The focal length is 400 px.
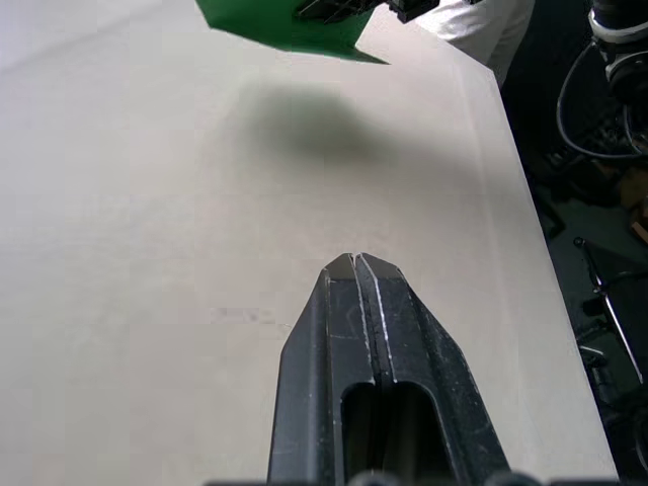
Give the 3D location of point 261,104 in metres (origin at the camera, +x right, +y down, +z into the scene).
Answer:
(-0.039, -0.085, 0.245)

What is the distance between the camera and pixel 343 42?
257mm

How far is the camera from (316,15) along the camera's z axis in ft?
0.781

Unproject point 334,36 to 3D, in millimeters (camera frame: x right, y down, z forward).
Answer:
(6, -130, 252)

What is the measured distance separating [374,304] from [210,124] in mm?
176

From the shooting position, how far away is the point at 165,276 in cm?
15.1

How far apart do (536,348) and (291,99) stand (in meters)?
0.209

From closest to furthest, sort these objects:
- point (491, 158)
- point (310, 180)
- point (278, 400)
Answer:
point (278, 400)
point (310, 180)
point (491, 158)

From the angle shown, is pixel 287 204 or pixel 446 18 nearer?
pixel 287 204

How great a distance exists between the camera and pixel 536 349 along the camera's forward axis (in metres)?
0.207

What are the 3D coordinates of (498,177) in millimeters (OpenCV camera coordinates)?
(145, -54, 330)

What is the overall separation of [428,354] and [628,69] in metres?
0.385

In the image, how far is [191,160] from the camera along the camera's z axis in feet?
0.632

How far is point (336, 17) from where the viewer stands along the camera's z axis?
24.2 centimetres

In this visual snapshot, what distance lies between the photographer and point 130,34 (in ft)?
0.768

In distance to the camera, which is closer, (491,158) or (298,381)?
(298,381)

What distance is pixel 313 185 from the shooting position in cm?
21.9

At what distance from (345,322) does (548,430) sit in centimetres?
16.0

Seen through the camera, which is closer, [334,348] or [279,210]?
[334,348]

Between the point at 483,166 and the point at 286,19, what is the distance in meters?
0.197

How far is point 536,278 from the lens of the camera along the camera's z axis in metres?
0.250

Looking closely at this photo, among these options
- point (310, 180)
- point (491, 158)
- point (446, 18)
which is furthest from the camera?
point (446, 18)

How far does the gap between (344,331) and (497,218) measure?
0.822ft
